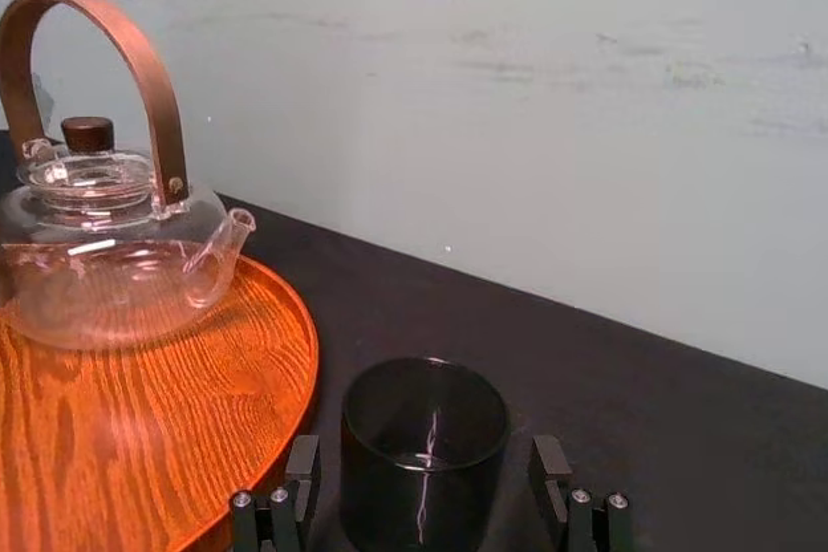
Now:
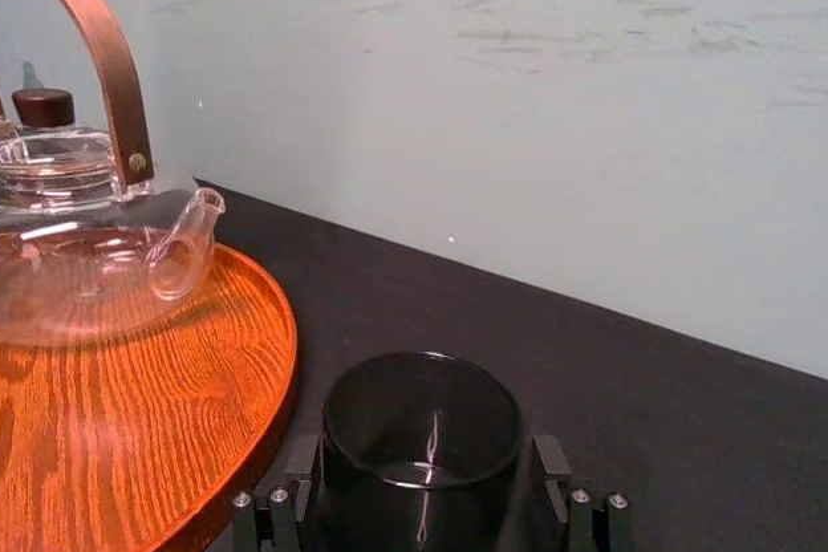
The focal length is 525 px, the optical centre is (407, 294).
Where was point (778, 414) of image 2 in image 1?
[739, 405]
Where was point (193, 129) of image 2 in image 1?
[201, 141]
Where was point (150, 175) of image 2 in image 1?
[186, 196]
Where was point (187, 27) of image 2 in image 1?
[198, 46]
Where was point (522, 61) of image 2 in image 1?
[515, 90]
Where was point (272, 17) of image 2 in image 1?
[282, 41]
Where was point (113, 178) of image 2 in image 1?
[154, 199]
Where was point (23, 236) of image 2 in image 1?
[70, 252]
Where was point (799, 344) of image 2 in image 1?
[759, 344]
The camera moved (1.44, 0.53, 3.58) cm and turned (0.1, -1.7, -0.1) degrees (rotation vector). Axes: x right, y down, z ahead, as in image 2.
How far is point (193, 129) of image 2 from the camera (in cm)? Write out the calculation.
Match in image 1: (201, 141)
Lens distortion: small
With the camera's turn undone = (201, 141) rotated by (-0.1, 1.7, 0.1) degrees = (219, 143)
Shift in x = 219 - 193 = 26 px
Pixels from centre = 219 - 407 = -188 px
Depth = (focal length · move right - pixels from centre · move ahead) / shift = (525 · 1.44 - (-188) · 3.58) / 26 = (756 - (-673.04)) / 26 = 1429.04 / 26 = 55.0 cm
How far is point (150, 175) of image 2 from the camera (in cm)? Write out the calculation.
Match in image 1: (186, 196)
Lens distortion: small
With the camera's turn undone = (186, 196) rotated by (-0.1, 1.7, 0.1) degrees = (204, 198)
Shift in x = 204 - 150 = 54 px
Pixels from centre = 204 - 407 = -203 px
Depth = (focal length · move right - pixels from centre · move ahead) / shift = (525 · 1.44 - (-203) · 3.58) / 54 = (756 - (-726.74)) / 54 = 1482.74 / 54 = 27.5 cm
